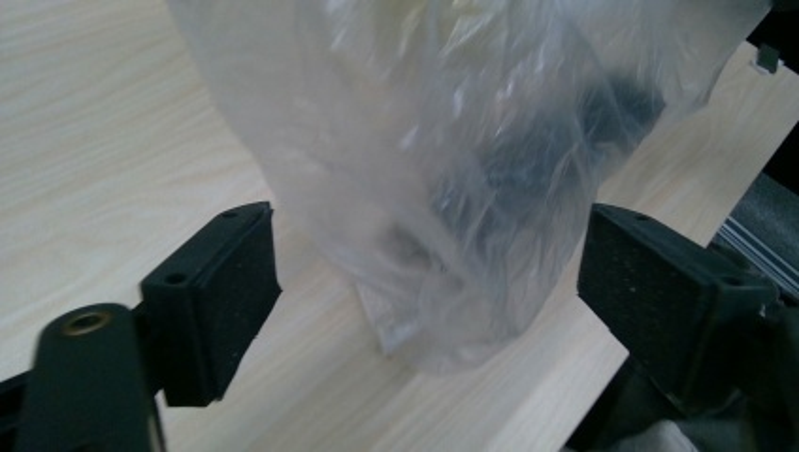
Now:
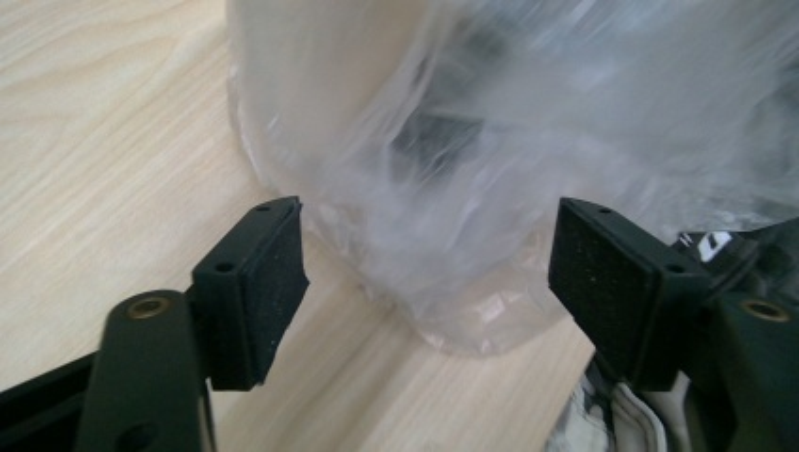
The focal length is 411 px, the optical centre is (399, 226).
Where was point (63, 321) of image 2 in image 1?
hidden
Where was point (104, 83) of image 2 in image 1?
[227, 182]
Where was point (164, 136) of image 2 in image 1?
hidden
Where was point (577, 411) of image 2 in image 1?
out of view
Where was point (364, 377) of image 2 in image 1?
[375, 419]
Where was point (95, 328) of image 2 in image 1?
hidden
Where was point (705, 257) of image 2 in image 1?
hidden
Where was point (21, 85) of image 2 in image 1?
[178, 180]
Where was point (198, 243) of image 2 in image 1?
hidden
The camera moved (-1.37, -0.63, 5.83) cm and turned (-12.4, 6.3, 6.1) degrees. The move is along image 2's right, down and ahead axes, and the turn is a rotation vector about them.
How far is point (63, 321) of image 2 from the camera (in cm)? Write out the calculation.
Same point in image 1: hidden, so can't triangulate
Depth ≈ 14.2 cm
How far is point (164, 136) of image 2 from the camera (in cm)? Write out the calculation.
Same point in image 1: hidden, so can't triangulate
Depth ≈ 17.0 cm
